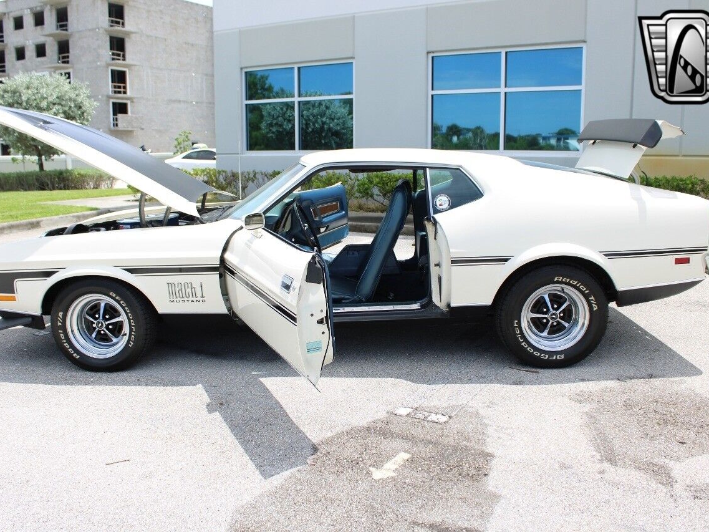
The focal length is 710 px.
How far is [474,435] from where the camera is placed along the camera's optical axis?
4054mm

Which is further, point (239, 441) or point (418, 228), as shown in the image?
point (418, 228)

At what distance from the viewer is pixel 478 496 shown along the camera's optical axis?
133 inches

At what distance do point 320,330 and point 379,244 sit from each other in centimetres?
147

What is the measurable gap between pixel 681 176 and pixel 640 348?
23.1 ft

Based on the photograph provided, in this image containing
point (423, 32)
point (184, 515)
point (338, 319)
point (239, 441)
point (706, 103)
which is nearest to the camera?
point (184, 515)

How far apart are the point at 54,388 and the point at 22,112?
2.08 m

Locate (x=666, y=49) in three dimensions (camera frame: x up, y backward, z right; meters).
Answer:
(3.57, -11.72, 5.15)

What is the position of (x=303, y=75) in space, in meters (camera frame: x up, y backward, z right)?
(4.17, -15.60, -1.11)

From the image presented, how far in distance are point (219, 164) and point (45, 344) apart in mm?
11532

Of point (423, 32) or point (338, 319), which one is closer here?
point (338, 319)

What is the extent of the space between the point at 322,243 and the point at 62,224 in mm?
10379

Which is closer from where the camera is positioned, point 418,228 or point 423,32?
point 418,228

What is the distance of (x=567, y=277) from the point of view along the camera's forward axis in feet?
16.5

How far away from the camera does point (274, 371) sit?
17.1 feet

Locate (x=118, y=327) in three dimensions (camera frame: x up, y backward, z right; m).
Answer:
(-0.46, -5.26, -1.74)

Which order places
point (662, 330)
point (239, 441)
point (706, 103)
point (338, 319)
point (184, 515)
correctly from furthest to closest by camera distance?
1. point (706, 103)
2. point (662, 330)
3. point (338, 319)
4. point (239, 441)
5. point (184, 515)

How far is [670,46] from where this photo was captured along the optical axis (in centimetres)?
1170

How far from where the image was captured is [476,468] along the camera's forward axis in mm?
3665

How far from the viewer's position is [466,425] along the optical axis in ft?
13.8

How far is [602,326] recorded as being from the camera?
16.7ft

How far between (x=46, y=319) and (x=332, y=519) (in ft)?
14.8

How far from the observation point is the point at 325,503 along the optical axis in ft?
10.9
